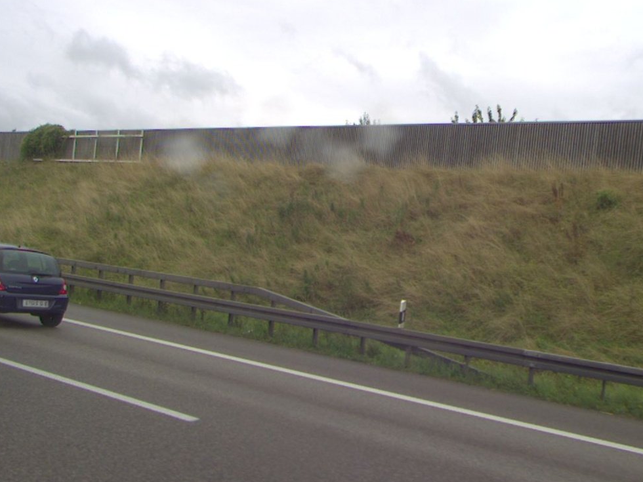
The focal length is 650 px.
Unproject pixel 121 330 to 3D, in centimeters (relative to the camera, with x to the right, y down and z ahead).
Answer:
(-403, 177, 1338)

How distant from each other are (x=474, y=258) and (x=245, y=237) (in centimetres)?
908

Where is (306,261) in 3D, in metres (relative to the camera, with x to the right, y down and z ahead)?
(-0.49, 0.66, 21.33)

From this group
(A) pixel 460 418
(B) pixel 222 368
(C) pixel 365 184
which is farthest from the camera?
(C) pixel 365 184

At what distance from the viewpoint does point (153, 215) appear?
2894 cm

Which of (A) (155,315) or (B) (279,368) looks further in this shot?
(A) (155,315)

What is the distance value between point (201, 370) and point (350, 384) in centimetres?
226

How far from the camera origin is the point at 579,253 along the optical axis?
58.5 ft

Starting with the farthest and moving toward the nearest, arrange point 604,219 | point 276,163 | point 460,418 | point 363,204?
1. point 276,163
2. point 363,204
3. point 604,219
4. point 460,418

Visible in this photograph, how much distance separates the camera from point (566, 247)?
18.5 meters

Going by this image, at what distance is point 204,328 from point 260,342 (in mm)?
2236

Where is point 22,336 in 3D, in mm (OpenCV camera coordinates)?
(-2554, 795, 5746)

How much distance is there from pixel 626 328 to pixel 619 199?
639 centimetres

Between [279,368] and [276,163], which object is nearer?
[279,368]

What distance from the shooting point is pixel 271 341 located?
48.9 feet

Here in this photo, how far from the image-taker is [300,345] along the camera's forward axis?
1467cm

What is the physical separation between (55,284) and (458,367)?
297 inches

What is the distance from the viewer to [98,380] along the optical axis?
784 cm

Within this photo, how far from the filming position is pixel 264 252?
2278 centimetres

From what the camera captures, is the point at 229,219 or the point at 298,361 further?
the point at 229,219

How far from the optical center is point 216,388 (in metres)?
8.28

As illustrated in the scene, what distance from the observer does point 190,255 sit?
24.6 meters

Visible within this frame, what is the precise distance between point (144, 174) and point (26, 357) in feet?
95.5
